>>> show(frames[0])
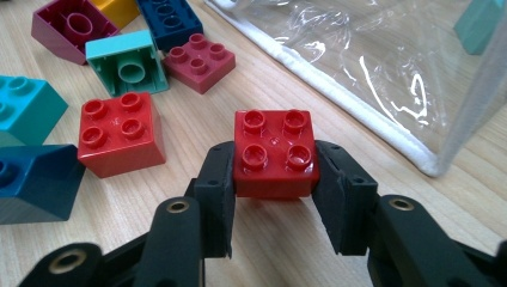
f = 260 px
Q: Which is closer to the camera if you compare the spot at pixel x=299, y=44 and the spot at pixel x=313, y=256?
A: the spot at pixel x=313, y=256
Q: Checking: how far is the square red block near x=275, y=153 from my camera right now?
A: approximately 3.4 inches
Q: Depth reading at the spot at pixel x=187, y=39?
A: approximately 6.6 inches
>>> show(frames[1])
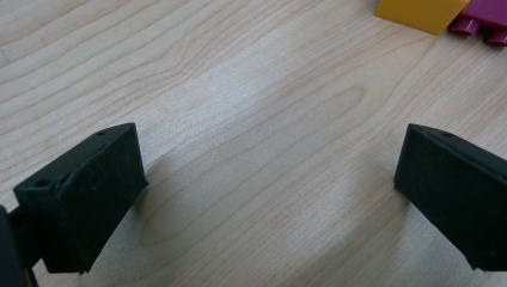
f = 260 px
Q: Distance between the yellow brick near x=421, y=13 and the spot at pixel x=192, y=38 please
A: approximately 4.1 inches
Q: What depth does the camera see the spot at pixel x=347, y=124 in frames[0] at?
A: approximately 5.5 inches
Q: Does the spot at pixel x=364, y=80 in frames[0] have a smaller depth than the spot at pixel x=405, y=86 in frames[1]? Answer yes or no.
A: no
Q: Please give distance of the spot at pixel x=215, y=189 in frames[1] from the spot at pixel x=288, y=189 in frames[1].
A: approximately 1.1 inches
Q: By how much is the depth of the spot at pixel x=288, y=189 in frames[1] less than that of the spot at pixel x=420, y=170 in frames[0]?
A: 1.2 inches
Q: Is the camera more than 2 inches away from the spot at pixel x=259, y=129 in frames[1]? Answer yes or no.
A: yes
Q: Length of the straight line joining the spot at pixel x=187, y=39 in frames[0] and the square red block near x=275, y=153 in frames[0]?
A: approximately 4.7 inches
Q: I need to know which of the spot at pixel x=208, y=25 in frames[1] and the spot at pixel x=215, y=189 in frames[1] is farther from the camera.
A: the spot at pixel x=208, y=25 in frames[1]
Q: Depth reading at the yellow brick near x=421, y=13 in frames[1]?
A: approximately 4.5 inches
